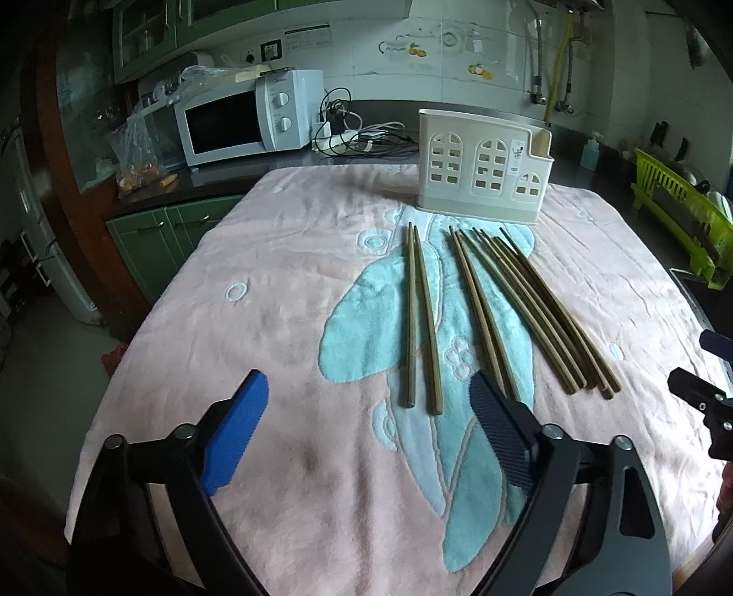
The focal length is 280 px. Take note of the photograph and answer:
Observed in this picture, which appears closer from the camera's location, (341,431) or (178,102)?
(341,431)

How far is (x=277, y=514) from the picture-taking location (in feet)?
0.423

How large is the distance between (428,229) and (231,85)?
2.375ft

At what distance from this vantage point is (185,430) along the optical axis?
0.066m

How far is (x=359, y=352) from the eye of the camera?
0.220 m

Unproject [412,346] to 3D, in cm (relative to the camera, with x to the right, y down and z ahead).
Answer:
(3.4, 4.0, 22.1)

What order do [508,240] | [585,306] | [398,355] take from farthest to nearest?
1. [508,240]
2. [585,306]
3. [398,355]

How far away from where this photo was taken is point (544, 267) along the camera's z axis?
29.2cm

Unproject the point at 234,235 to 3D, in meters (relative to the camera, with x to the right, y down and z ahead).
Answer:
(-0.188, -0.084, 0.356)

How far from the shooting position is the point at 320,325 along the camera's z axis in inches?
9.47

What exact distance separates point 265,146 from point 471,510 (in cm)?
87.2

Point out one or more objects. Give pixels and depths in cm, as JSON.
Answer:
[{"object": "white microwave", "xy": [248, 122], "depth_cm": 64.2}, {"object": "fluffy pink towel", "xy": [293, 284], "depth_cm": 27.8}]

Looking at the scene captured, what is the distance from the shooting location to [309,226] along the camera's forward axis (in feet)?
1.181

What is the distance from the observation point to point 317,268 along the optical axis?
0.294m

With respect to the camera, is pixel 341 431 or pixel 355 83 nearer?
pixel 341 431

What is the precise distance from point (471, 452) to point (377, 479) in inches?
2.56

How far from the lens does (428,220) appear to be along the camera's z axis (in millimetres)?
369

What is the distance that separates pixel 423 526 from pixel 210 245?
1.288ft
